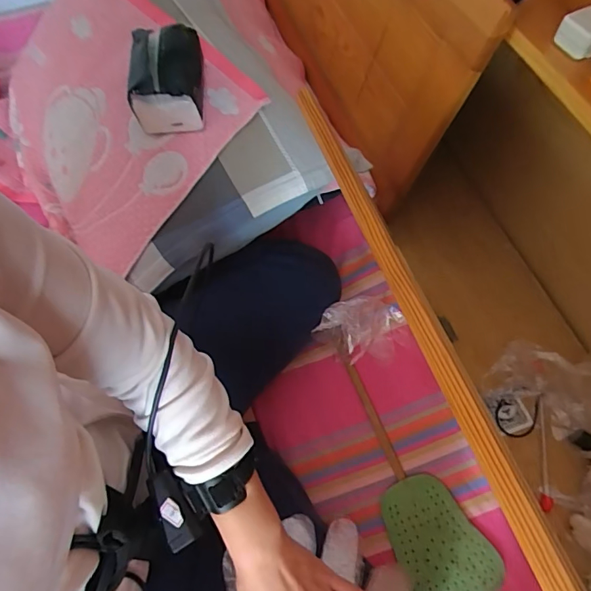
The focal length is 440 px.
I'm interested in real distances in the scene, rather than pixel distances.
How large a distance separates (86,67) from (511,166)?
66.3cm

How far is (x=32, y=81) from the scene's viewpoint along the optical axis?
72.8cm

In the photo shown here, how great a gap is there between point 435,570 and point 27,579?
1.558ft

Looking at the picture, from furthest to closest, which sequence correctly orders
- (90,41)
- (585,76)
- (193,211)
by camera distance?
1. (90,41)
2. (193,211)
3. (585,76)

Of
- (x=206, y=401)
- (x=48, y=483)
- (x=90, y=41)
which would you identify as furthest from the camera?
(x=90, y=41)

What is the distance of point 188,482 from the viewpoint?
41.7 cm

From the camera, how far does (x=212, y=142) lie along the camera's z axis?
59.0 cm

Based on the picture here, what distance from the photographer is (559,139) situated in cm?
61.0

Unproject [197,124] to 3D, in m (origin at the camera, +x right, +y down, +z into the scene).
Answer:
(-0.129, -0.225, 0.577)

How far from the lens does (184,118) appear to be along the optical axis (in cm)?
56.0

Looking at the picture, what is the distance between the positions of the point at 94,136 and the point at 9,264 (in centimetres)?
44.1

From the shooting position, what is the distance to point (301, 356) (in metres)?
0.69

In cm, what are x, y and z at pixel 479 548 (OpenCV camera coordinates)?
(22.7, 31.3, 54.2)

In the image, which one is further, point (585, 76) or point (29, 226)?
point (585, 76)

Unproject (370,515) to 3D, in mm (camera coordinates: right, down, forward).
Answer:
(99, 292, 582)

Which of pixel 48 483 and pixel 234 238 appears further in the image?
pixel 234 238

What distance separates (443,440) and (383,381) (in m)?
0.11

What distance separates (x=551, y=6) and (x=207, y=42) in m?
0.43

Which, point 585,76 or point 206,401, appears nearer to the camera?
point 206,401

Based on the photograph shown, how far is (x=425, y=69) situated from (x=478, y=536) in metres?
0.62

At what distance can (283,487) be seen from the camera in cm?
58.7

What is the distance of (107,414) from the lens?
45.0cm

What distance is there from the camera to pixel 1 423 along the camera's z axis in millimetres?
243
